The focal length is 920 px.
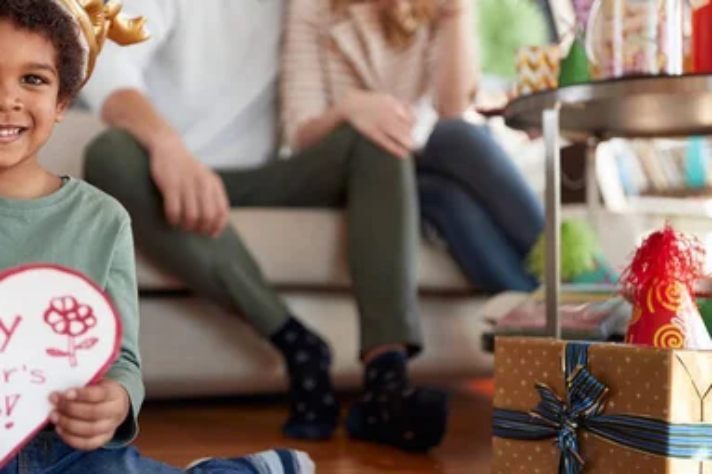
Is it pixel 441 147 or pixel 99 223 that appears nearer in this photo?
pixel 99 223

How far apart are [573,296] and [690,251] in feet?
1.40

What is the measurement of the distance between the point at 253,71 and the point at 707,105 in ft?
3.15

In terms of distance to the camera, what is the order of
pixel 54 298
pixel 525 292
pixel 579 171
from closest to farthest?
pixel 54 298, pixel 525 292, pixel 579 171

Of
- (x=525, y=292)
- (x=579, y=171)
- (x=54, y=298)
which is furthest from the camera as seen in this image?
(x=579, y=171)

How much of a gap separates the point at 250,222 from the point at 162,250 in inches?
8.5

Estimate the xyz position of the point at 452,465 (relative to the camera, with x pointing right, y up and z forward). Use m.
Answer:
(0.13, -0.30, 1.24)

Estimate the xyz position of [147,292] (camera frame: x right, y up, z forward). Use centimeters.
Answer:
(-38, -10, 168)

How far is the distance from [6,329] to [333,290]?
3.75ft

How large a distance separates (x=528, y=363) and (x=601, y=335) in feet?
1.09

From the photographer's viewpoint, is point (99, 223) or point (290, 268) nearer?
point (99, 223)

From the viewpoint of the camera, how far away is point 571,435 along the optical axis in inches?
37.0

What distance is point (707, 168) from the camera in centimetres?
334

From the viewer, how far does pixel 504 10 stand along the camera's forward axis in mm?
3025

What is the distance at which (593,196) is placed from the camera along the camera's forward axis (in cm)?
180

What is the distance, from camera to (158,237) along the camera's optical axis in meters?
1.47

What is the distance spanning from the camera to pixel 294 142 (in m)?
1.77

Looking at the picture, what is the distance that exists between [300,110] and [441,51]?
0.30 m

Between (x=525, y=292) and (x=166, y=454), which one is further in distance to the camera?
(x=525, y=292)

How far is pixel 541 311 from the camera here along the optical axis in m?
1.41

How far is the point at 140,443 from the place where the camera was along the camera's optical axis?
1.35 m

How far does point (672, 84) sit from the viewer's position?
116 centimetres

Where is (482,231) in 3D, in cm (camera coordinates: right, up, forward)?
(24, 1, 175)
